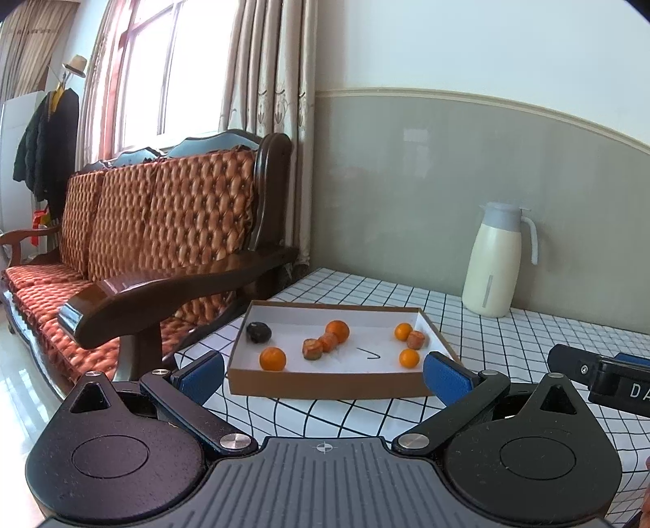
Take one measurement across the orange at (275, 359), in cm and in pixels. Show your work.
Real size ≈ 3.9 cm
Endpoints: (259, 359), (286, 359)
Size in the image = 286 - 259 = 27 px
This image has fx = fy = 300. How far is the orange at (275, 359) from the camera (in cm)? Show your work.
Distance from the camera = focal length × real size / size in the image = 300 × 3.9 / 27 = 43.3 cm
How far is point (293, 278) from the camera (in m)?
0.960
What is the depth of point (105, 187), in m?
1.103
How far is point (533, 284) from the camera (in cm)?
70.6
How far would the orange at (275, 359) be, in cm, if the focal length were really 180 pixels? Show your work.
Distance from the camera = focal length × real size / size in the image = 180 × 3.9 / 27 = 26.0 cm
